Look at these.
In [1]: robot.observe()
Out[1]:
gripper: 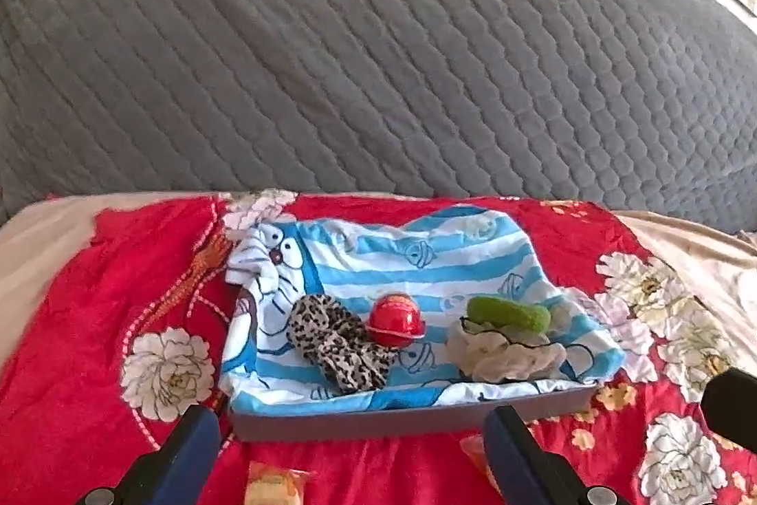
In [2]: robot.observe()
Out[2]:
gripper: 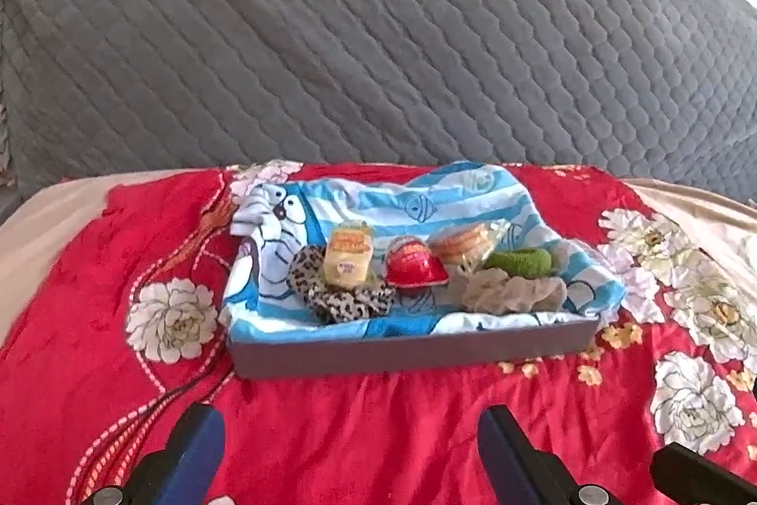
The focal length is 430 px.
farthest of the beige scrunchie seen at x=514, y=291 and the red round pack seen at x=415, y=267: red round pack
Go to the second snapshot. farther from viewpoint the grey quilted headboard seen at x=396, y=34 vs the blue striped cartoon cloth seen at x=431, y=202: grey quilted headboard
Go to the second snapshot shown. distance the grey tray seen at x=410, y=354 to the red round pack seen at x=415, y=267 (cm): 8.5
